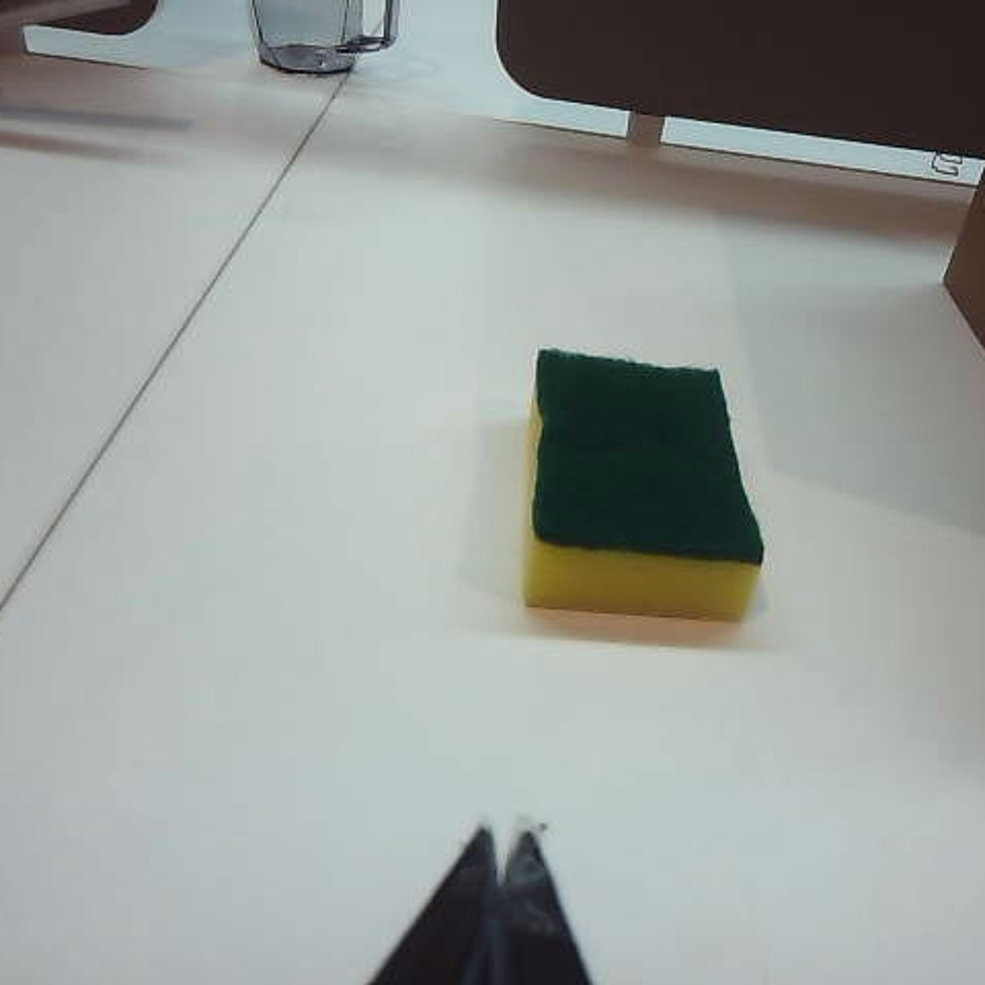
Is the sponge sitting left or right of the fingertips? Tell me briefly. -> Relative to my fingers, the sponge is on my right.
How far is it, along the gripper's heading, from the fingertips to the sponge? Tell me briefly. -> The approach-axis offset between the TCP and the sponge is 17.7 centimetres.
